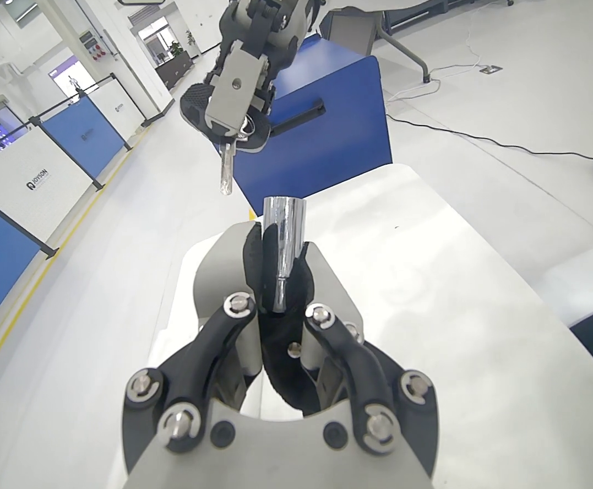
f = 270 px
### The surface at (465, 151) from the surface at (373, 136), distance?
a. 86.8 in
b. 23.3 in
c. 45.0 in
c. 45.0 in

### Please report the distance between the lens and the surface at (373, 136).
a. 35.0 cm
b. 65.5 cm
b. 65.5 cm

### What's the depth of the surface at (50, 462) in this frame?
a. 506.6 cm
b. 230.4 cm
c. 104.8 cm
c. 104.8 cm

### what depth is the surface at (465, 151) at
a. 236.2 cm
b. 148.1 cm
b. 148.1 cm

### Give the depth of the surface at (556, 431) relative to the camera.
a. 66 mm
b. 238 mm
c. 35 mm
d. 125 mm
b. 238 mm

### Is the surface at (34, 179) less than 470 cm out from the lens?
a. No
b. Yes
b. Yes

